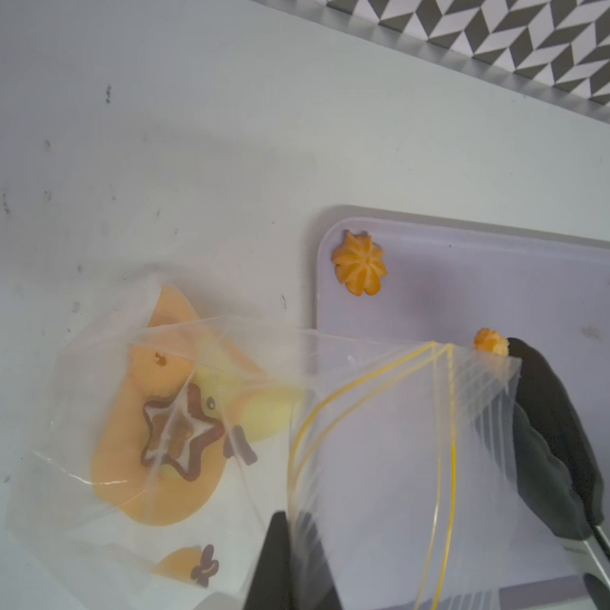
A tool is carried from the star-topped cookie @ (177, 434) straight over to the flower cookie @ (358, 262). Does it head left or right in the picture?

right

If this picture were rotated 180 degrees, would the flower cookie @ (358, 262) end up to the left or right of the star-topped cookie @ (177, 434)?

left

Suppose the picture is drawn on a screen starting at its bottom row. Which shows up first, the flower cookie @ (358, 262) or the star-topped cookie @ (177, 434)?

the star-topped cookie

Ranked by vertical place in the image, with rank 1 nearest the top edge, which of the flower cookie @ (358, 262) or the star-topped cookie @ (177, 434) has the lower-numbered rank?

the flower cookie

